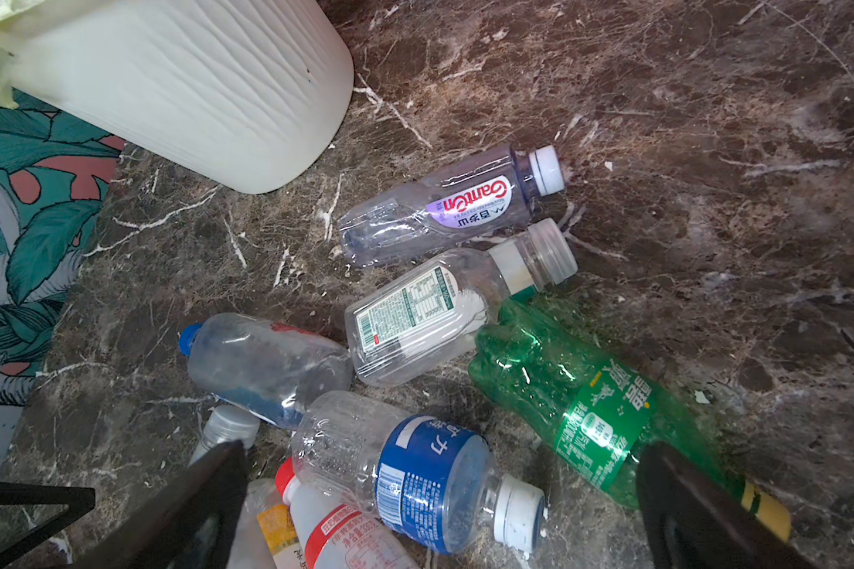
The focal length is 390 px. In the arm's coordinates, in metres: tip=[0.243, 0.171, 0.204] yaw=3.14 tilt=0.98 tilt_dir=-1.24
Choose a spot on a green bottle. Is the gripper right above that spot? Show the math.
Green bottle: at (598, 410)
Spot straight below the gripper: (551, 447)
Error right in the image ≈ 0.028 m
Error up in the image ≈ 0.016 m
Image right, in the arm's axes = (cos(yaw), sin(yaw)) = (cos(3.14), sin(3.14)) = (-1.000, 0.002)
Image up, in the arm's axes = (-sin(yaw), cos(yaw)) = (-0.002, -1.000)
Move = error right * image right + error up * image up = 0.028 * (-1.000, 0.002) + 0.016 * (-0.002, -1.000) = (-0.028, -0.016) m
New position = tip + move = (0.243, 0.171) + (-0.028, -0.016) = (0.215, 0.155) m
Distance to move = sqrt((-0.028)^2 + (-0.016)^2) = 0.032 m
Lined up (within 0.02 m)? 0.032 >= 0.02, so no
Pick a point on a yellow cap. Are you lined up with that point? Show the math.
Yellow cap: at (766, 503)
Spot straight below the gripper: (551, 447)
Error right in the image ≈ 0.092 m
Error up in the image ≈ -0.021 m
Image right, in the arm's axes = (cos(yaw), sin(yaw)) = (cos(3.14), sin(3.14)) = (-1.000, 0.002)
Image up, in the arm's axes = (-sin(yaw), cos(yaw)) = (-0.002, -1.000)
Move = error right * image right + error up * image up = 0.092 * (-1.000, 0.002) + (-0.021) * (-0.002, -1.000) = (-0.092, 0.021) m
New position = tip + move = (0.243, 0.171) + (-0.092, 0.021) = (0.151, 0.192) m
Distance to move = sqrt((-0.092)^2 + 0.021^2) = 0.094 m
Lined up (within 0.02 m)? 0.094 >= 0.02, so no
